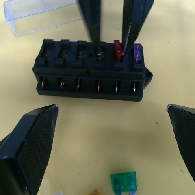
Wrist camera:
- distance camera to the black fuse box at (89, 69): 12.3 cm
- distance camera to the spot at pixel (194, 137): 7.5 cm
- distance camera to the spot at pixel (42, 28): 17.9 cm
- distance camera to the spot at pixel (123, 161): 11.4 cm
- distance camera to the spot at pixel (131, 88): 12.9 cm
- distance camera to the spot at pixel (141, 172): 10.9 cm
